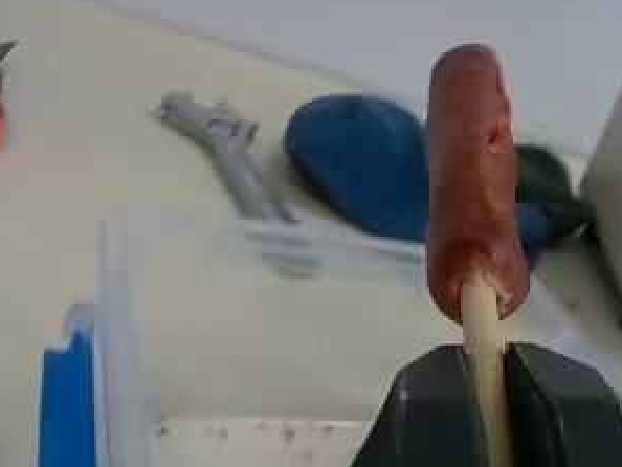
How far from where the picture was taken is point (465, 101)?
14.1 centimetres

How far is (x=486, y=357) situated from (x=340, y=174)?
13.64 inches

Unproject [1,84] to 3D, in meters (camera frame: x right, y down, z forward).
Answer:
(-0.145, -0.068, 0.416)

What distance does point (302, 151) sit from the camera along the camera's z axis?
0.449 metres

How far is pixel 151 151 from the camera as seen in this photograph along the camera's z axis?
40.6 centimetres

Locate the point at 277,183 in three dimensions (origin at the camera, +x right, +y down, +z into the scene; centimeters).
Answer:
(-1.8, -2.4, 42.7)

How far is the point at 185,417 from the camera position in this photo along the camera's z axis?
0.767 ft

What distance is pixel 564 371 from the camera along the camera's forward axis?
7.9 cm

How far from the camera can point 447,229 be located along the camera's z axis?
4.62 inches

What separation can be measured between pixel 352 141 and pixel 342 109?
0.031 metres

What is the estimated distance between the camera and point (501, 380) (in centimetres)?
8.8

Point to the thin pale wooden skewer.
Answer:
[489,369]

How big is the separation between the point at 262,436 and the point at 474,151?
5.33 inches

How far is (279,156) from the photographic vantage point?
46.1cm
